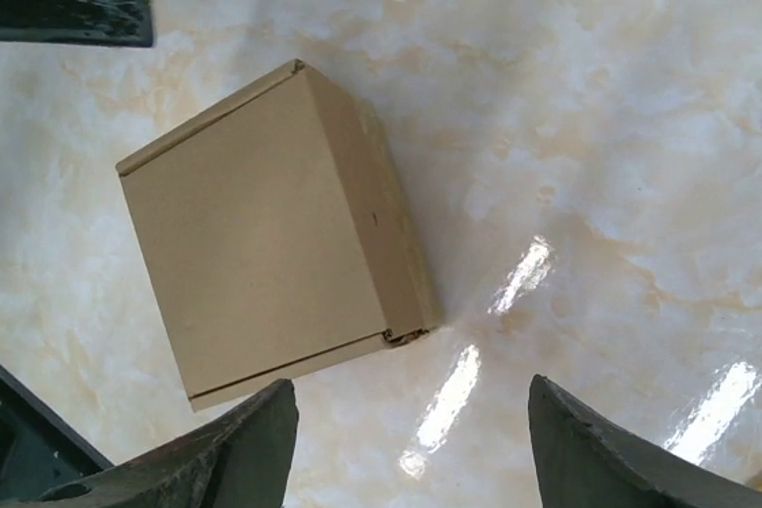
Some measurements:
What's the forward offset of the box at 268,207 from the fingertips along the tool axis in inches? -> 3.3 inches.
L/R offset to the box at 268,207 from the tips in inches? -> Left: 2.2 inches.
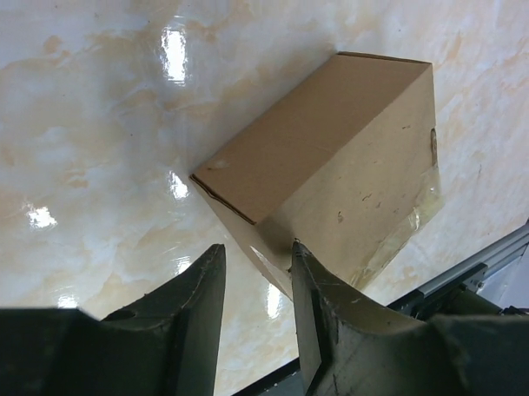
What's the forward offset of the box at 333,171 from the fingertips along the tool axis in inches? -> 0.9 inches.
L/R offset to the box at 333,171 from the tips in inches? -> Right: 1.3 inches.
